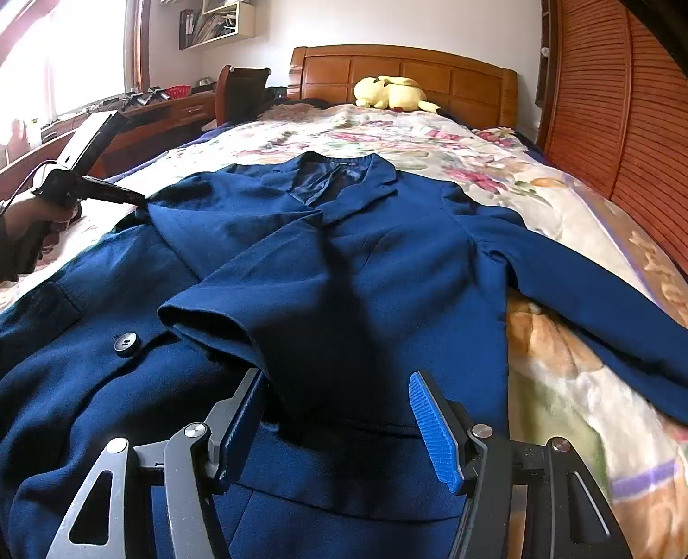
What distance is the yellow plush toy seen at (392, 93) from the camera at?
around 128.9 cm
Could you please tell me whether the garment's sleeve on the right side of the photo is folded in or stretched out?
The sleeve on the right is stretched out to the side.
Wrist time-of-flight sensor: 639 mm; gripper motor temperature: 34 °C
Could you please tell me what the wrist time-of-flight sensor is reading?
The wrist time-of-flight sensor is reading 639 mm.
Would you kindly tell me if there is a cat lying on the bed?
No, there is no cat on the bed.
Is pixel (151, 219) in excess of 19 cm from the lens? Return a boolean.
true
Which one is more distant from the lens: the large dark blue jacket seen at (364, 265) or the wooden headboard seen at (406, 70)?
the wooden headboard
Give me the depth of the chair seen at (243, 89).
around 120.1 cm
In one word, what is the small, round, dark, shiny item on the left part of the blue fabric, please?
Button
